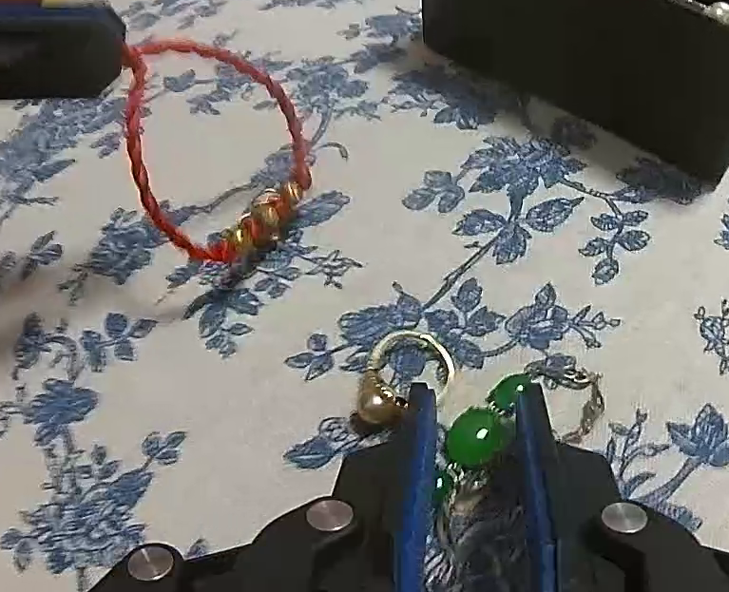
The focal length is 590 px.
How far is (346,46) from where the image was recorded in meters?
0.231

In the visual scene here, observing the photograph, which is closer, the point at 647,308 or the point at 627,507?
the point at 627,507

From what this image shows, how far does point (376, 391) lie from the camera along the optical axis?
138 millimetres

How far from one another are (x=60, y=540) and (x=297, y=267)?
100mm

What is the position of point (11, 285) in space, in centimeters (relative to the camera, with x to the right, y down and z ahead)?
(-12.3, -0.2, 17.5)

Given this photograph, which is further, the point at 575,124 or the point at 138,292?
the point at 575,124

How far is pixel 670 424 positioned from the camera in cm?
12.3

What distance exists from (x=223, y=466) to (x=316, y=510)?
5.7cm

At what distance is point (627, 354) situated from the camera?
0.135 m

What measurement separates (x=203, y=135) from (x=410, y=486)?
0.523 feet

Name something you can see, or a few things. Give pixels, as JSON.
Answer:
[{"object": "pearl", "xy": [399, 380]}, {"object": "bracelet", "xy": [214, 152]}]

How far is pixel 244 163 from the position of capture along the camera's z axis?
0.635ft

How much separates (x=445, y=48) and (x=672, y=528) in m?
0.194

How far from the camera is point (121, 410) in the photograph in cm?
14.5

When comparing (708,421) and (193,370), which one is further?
(193,370)

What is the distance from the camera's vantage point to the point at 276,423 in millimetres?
138

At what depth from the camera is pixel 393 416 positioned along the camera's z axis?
134mm

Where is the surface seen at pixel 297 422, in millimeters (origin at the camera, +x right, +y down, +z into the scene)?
(-16, 30, 138)
